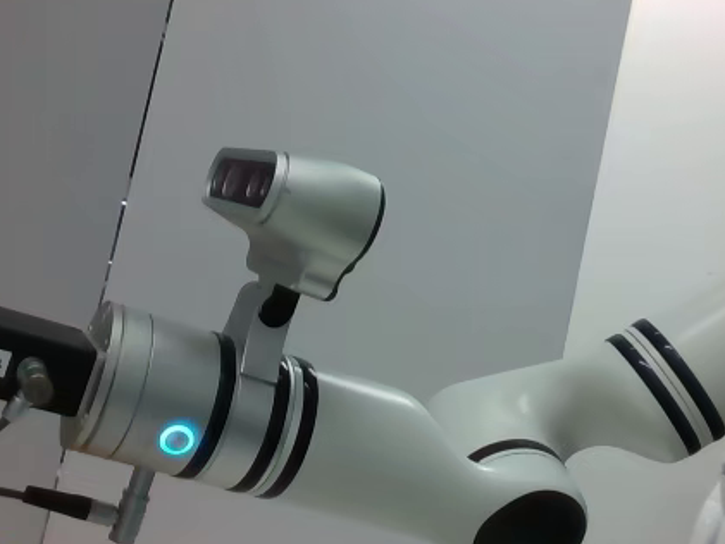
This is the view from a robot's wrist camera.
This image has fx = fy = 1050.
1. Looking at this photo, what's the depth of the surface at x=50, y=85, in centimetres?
The camera is 78.8 centimetres from the surface at x=50, y=85.
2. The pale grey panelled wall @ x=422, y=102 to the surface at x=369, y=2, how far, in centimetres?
10.3 centimetres or so.
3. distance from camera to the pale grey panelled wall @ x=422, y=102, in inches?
35.2 inches.
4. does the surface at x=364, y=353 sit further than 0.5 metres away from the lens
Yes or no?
yes
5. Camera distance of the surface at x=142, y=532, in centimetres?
I'd say 87.4 centimetres.
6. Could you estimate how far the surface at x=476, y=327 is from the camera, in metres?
It's 0.853 metres away.
